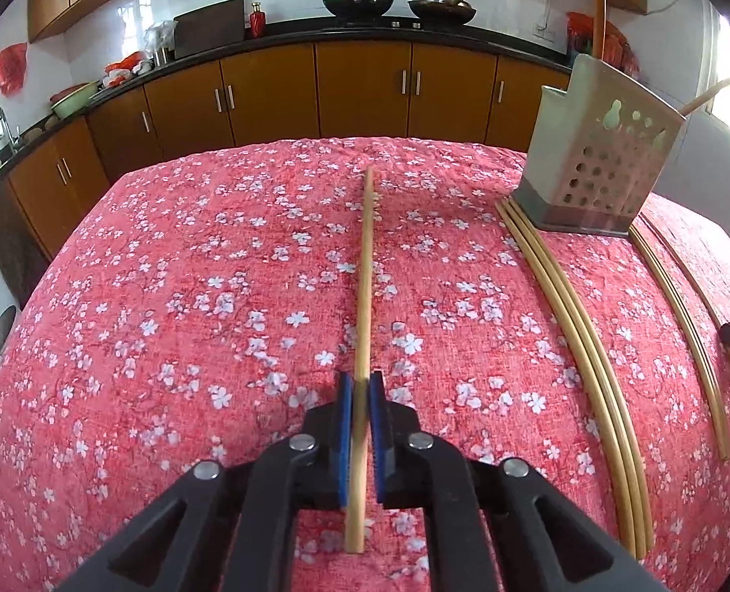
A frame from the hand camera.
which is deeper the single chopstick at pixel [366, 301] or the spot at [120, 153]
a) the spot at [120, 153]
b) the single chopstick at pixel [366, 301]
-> a)
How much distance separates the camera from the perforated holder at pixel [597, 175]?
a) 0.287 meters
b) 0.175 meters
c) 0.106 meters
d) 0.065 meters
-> b)
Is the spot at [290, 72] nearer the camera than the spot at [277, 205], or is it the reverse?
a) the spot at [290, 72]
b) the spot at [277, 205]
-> b)
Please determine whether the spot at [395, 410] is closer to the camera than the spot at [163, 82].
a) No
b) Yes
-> b)
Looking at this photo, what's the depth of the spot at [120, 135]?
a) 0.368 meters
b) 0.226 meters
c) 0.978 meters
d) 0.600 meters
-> c)
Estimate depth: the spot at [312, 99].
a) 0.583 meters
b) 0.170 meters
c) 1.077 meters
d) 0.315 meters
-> c)
